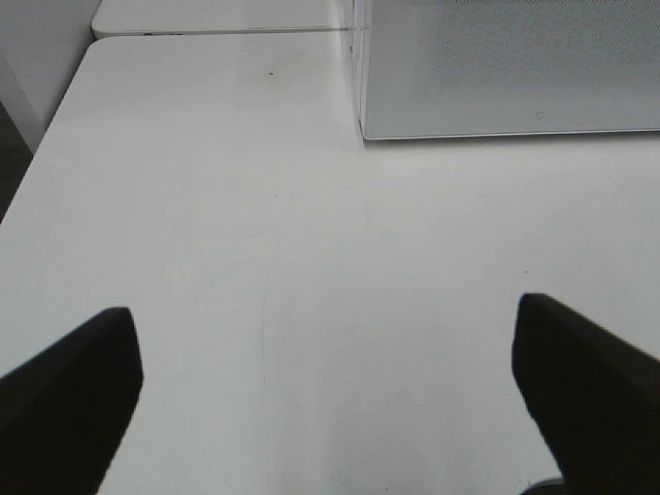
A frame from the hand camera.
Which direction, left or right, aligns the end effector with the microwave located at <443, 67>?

I'm going with right.

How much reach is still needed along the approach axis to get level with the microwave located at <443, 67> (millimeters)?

Roughly 388 mm.

